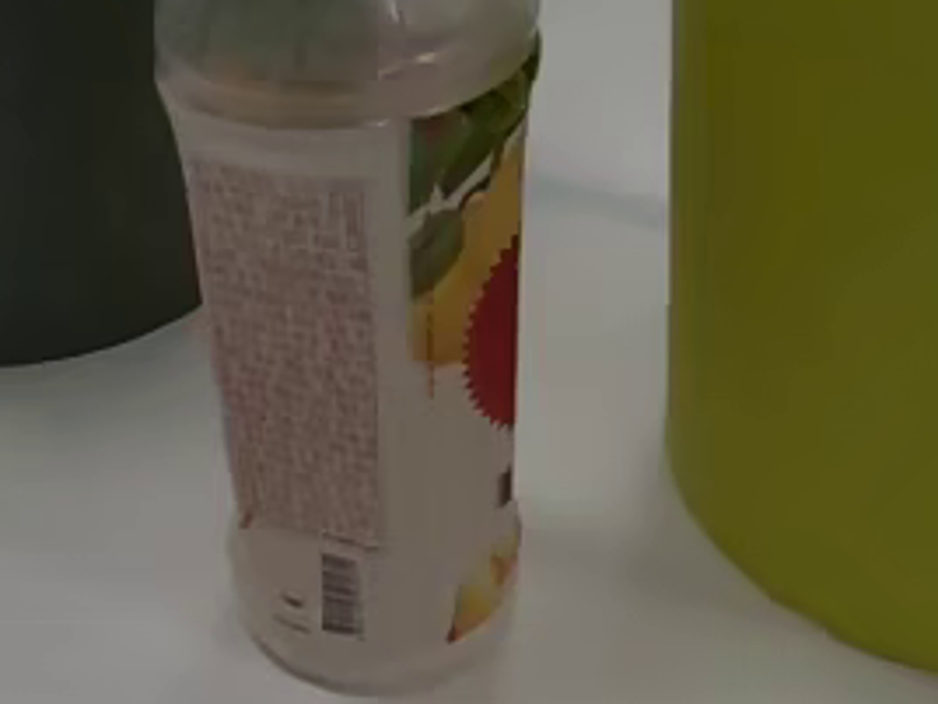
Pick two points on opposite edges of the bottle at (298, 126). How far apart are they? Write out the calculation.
True span ≈ 5.9 cm
Edges: (173, 126), (523, 126)
Span in pixels = 523 − 173 = 350 px
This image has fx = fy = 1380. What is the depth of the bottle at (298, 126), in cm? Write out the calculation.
Distance = focal length × true span ÷ span in pixels = 1380 × 5.9 ÷ 350 = 23.3 cm
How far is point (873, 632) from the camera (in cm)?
30.7
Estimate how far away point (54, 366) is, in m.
0.42
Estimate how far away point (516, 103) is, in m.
0.23
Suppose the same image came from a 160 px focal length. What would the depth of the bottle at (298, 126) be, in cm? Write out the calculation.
Distance = focal length × true span ÷ span in pixels = 160 × 5.9 ÷ 350 = 2.7 cm
